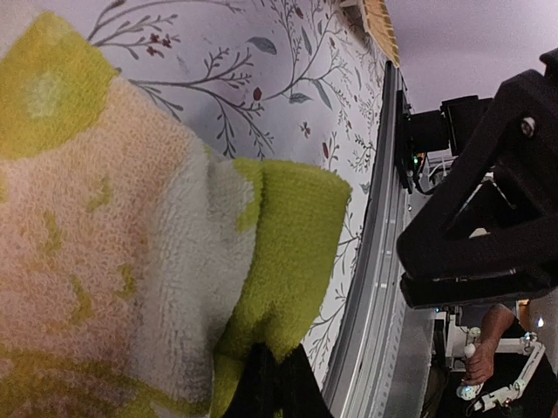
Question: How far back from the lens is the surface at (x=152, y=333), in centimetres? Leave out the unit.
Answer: 6.5

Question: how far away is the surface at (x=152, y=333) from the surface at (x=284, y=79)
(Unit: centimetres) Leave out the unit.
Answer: 14.4

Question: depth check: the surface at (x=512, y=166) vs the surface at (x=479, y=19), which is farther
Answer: surface at (x=479, y=19)

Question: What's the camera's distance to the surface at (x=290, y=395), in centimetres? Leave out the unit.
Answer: 6.6

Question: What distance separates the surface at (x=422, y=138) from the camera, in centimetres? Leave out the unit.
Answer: 39.1

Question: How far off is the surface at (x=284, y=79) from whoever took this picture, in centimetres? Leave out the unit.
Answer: 15.9

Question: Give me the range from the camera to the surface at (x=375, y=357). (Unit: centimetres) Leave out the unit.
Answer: 24.2

